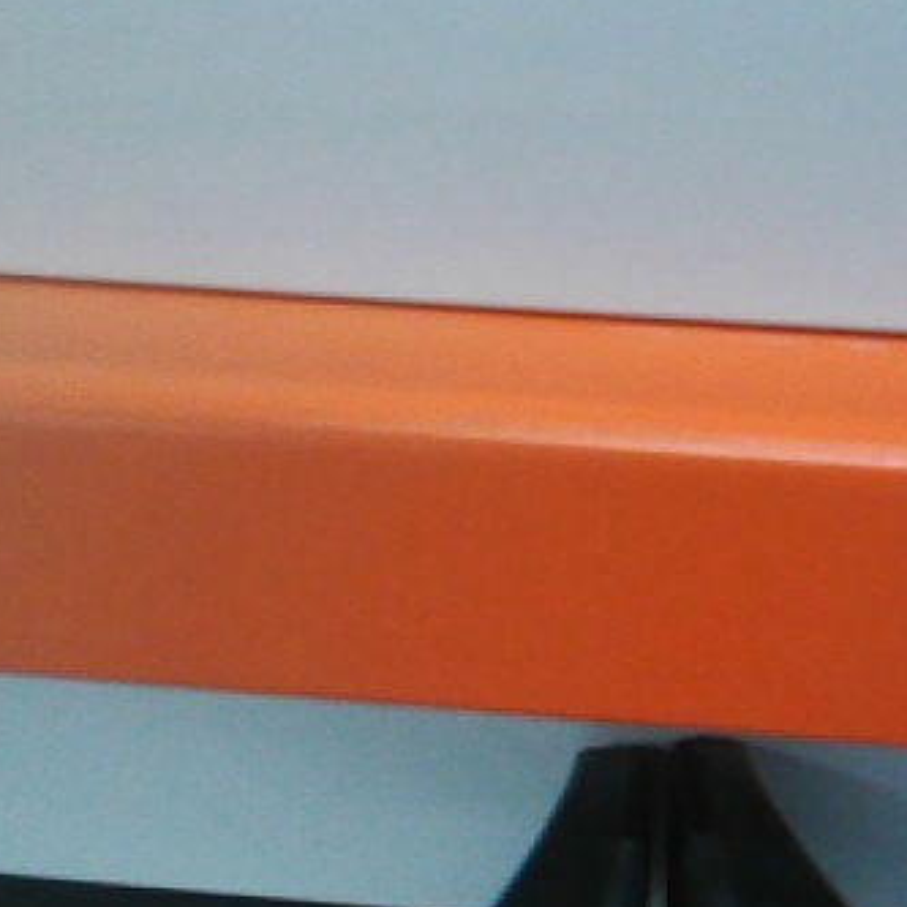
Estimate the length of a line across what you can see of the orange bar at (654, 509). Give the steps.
Physical size ≈ 2.9 cm
Edge pixels: (641, 721), (666, 327)
Size in the image = √((666 - 641)² + (721 - 327)²) = 395 px
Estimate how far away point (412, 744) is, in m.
0.126
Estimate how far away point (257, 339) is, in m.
0.097
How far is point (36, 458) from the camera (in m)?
0.091
